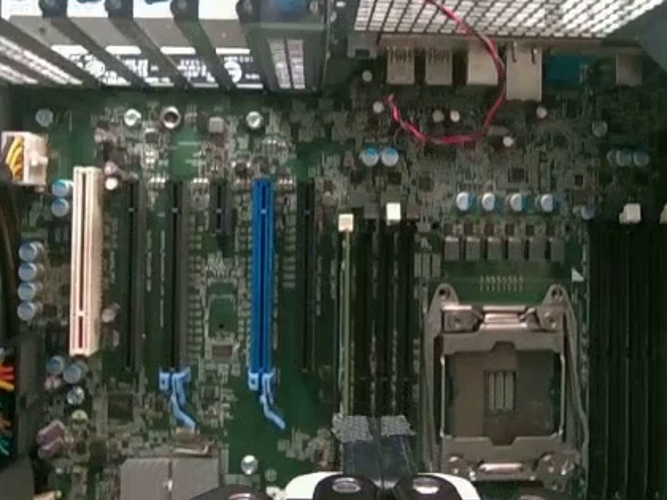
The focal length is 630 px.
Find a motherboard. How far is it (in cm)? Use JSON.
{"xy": [313, 283], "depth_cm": 29.9}
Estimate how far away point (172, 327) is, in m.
0.291
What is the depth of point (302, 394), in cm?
30.1
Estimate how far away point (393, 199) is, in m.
0.303
